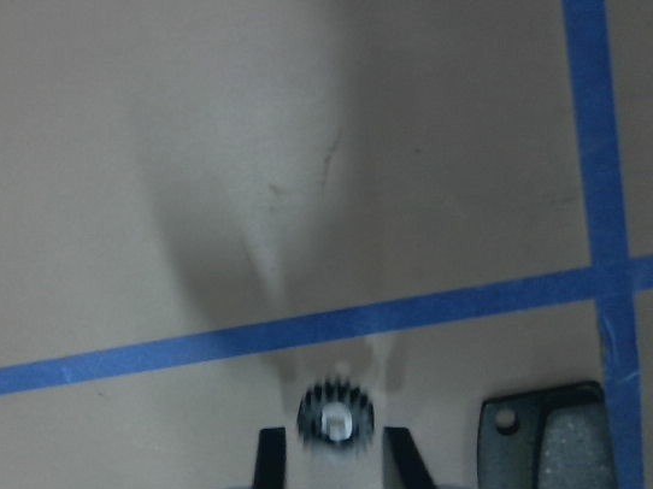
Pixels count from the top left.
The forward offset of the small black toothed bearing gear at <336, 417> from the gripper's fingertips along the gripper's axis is 13 mm.
